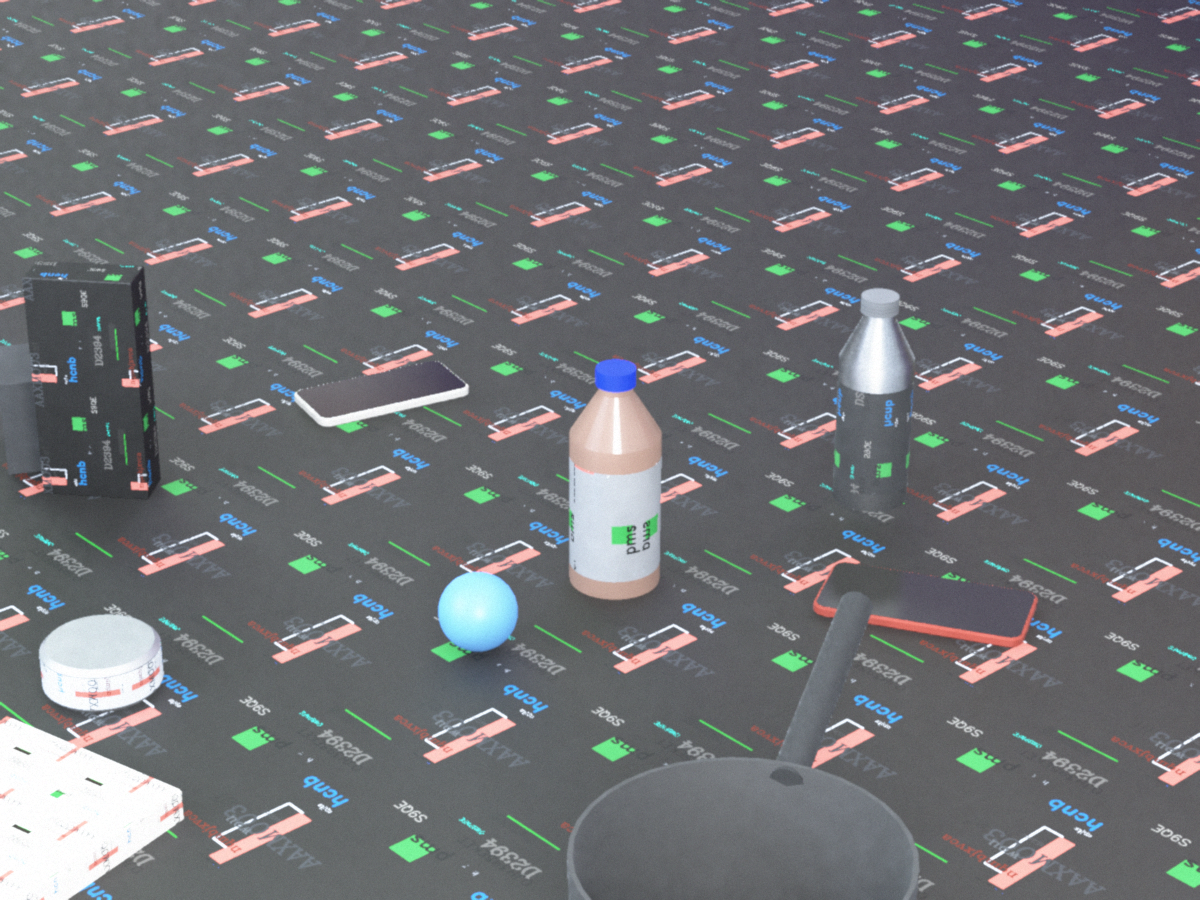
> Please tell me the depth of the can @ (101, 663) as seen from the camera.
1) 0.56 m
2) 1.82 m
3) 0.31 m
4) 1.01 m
2
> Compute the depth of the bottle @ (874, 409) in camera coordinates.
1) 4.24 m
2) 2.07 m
2
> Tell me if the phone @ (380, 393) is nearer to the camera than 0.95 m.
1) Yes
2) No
2
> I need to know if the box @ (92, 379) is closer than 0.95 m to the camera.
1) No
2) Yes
1
